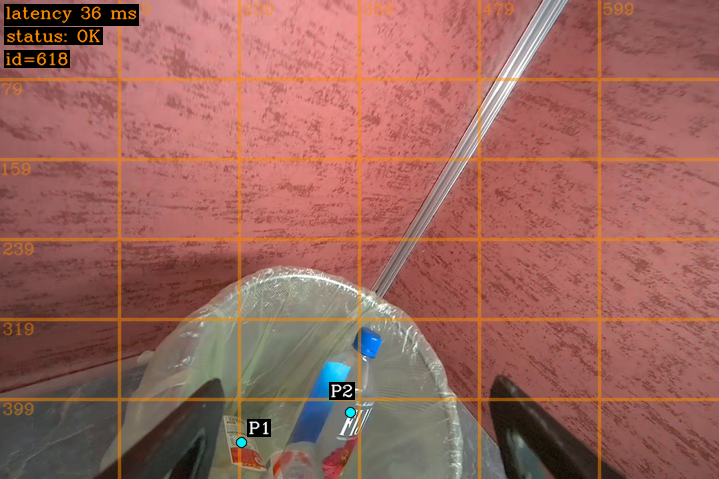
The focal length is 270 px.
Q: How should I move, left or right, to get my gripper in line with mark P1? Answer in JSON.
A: {"answer": "left"}
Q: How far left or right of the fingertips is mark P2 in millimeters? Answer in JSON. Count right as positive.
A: {"right_mm": -4}
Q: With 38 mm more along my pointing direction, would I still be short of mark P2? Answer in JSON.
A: {"answer": true}
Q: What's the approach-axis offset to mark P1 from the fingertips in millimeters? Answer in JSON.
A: {"answer_mm": 135}
